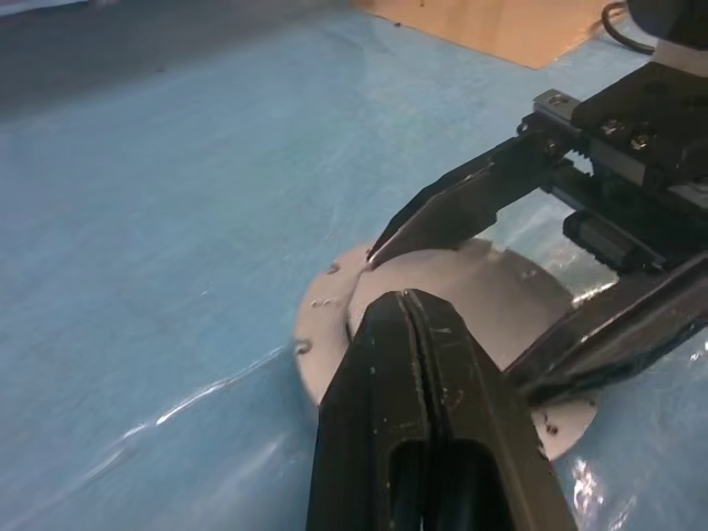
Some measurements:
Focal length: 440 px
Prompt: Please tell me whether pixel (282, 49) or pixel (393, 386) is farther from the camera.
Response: pixel (282, 49)

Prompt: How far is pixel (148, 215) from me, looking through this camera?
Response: 212 millimetres

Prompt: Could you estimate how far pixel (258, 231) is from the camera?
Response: 206 millimetres

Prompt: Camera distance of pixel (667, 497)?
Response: 129 millimetres

